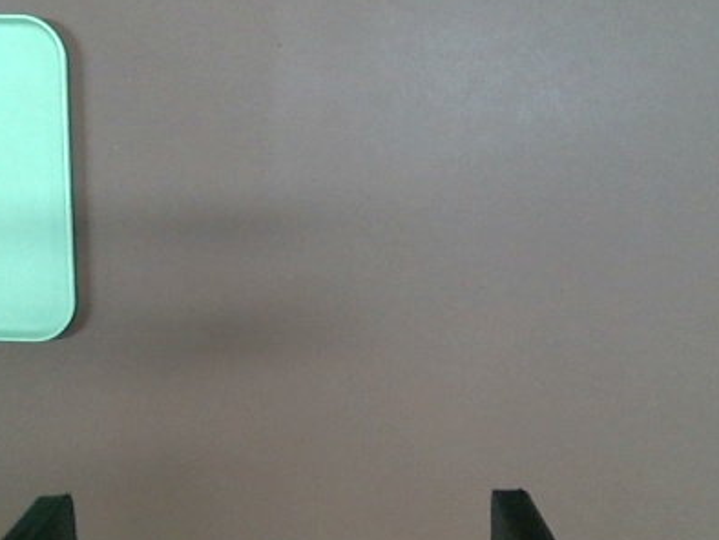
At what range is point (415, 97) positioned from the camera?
55.7 cm

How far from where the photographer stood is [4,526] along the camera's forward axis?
2.052 feet

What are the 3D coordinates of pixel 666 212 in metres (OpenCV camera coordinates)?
(0.246, -0.047, 0.574)

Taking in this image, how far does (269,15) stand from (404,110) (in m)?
0.130

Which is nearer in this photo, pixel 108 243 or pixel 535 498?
pixel 108 243

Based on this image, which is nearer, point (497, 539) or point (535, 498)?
point (497, 539)

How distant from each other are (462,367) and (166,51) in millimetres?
353

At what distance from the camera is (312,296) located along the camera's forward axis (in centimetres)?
58.7

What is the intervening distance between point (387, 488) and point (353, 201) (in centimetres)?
25.0

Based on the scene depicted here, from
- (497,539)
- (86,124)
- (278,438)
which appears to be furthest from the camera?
(278,438)

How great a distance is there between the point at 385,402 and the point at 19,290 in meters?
0.322

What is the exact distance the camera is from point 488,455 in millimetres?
613

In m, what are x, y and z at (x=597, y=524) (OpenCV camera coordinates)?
(0.205, 0.220, 0.624)

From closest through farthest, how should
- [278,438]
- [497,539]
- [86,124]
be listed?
[497,539]
[86,124]
[278,438]

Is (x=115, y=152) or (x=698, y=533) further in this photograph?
(x=698, y=533)

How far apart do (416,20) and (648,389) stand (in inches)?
14.10

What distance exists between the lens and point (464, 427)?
60.8 cm

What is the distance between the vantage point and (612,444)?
0.611 meters

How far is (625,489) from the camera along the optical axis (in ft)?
2.030

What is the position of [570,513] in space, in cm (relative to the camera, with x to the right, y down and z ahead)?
(18.1, 21.0, 62.3)

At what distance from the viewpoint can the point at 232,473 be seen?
0.616m

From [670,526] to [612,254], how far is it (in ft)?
0.809

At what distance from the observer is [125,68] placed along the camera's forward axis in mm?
552
